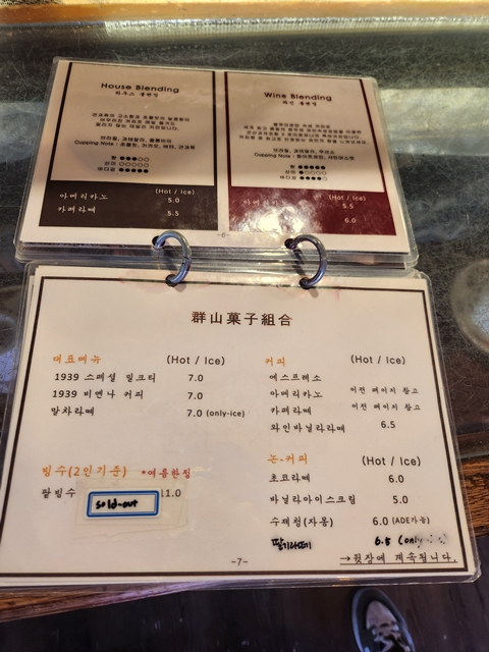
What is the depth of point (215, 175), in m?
0.27
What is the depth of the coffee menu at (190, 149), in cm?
27.5
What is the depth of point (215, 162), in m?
0.27
